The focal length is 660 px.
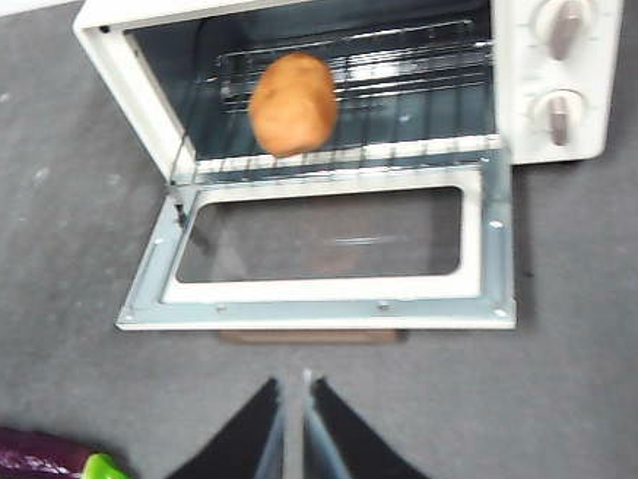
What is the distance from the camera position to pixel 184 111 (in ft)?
1.765

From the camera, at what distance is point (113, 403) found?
50.1 centimetres

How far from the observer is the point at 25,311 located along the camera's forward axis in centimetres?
57.9

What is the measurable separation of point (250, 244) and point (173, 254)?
0.073m

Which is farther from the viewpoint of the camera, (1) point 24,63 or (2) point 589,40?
(1) point 24,63

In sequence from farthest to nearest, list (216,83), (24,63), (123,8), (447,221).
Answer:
(24,63) → (216,83) → (447,221) → (123,8)

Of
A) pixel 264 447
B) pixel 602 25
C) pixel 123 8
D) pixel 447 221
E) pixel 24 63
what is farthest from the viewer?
pixel 24 63

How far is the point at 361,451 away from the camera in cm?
9.7

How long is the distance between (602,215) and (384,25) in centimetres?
27.0

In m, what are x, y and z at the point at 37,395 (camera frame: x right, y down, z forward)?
(-0.227, 0.125, 0.521)

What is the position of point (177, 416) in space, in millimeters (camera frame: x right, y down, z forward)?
(-105, 132, 481)

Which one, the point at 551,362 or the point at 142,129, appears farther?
the point at 142,129

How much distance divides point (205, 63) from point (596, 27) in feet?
1.079

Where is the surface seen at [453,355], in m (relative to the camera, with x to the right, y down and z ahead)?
(0.094, 0.082, 0.462)

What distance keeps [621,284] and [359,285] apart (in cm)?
18.2

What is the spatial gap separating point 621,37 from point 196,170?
0.405 meters

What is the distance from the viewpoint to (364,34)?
0.631 metres

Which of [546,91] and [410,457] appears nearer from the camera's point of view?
[410,457]

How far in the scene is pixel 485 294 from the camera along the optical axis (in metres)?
0.436

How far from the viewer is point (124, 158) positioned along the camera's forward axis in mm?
676

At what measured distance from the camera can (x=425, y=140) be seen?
52.0 cm

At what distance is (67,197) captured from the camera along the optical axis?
25.98 inches

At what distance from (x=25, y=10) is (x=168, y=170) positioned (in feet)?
1.652
